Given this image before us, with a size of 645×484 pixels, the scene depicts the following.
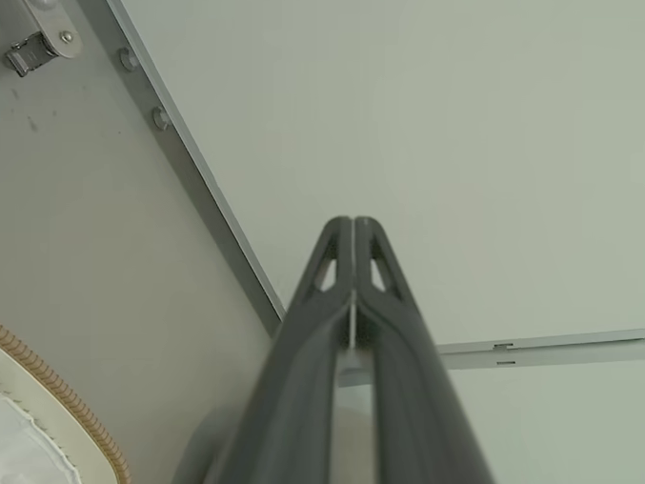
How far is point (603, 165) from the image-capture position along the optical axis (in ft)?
2.01

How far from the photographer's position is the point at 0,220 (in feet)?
1.68

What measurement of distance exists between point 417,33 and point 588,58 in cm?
20.9

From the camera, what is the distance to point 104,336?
623mm

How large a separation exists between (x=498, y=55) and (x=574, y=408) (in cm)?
74.3

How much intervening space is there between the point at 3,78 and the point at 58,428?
39.7 cm

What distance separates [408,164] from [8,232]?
0.51 metres

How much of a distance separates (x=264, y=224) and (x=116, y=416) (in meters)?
0.35

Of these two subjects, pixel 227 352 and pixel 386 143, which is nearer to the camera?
pixel 386 143

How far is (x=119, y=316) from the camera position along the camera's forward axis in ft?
2.13

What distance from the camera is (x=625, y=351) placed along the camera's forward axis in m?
0.82

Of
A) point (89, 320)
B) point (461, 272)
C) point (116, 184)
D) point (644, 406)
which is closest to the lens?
point (89, 320)

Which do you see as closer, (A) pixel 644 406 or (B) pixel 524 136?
(B) pixel 524 136

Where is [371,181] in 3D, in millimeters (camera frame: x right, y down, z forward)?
(77, -94, 705)

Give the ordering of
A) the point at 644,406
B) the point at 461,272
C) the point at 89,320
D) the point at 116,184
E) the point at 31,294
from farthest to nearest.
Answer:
the point at 644,406 → the point at 461,272 → the point at 116,184 → the point at 89,320 → the point at 31,294

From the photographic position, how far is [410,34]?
559 millimetres

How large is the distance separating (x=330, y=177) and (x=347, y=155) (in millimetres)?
48

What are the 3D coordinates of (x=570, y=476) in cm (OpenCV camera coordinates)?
(57.5, 54.5, 107.4)

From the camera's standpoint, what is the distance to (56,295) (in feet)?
1.86

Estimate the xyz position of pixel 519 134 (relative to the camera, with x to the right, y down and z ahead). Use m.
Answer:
(0.270, -0.146, 0.610)

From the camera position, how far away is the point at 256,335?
96.5 cm

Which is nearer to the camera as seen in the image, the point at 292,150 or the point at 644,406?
the point at 292,150

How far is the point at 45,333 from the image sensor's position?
547 millimetres
